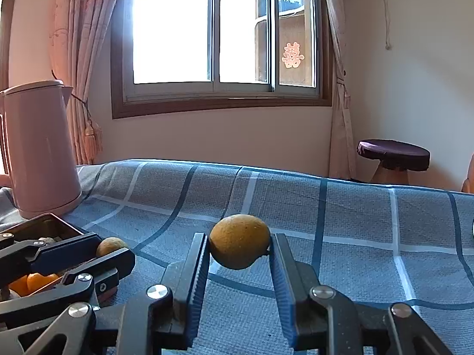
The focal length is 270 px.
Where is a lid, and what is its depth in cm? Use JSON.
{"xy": [43, 83], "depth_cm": 32.3}
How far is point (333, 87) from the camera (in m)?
2.182
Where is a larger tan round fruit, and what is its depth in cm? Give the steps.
Pixel: (239, 238)
Endpoints: (214, 258), (264, 222)
Size in the image = √((264 − 214)² + (258 − 222)²) = 62 px
True size ≈ 2.7 cm
Depth = focal length × true size / size in the image = 270 × 2.7 / 62 = 11.8 cm
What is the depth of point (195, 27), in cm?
135.4
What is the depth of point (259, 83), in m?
1.741
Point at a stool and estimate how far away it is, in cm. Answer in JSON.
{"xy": [398, 157], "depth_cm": 164.7}
